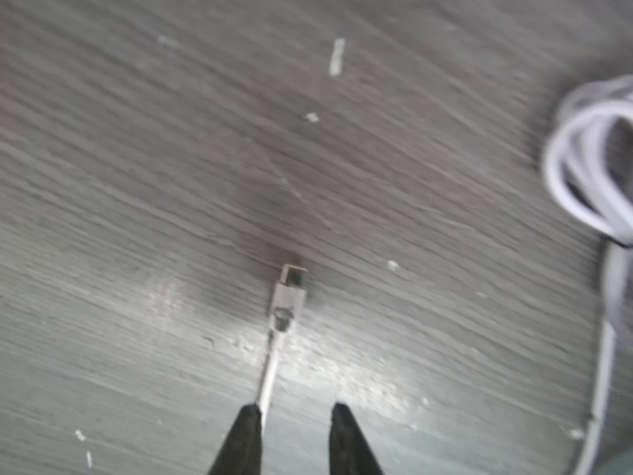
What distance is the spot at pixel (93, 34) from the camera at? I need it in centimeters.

Around 8.9cm.

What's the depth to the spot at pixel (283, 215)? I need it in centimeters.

I'd say 11.0cm.

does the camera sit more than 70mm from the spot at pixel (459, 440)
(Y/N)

Y

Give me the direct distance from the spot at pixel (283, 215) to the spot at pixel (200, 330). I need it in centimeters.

About 4.8cm, straight-line.

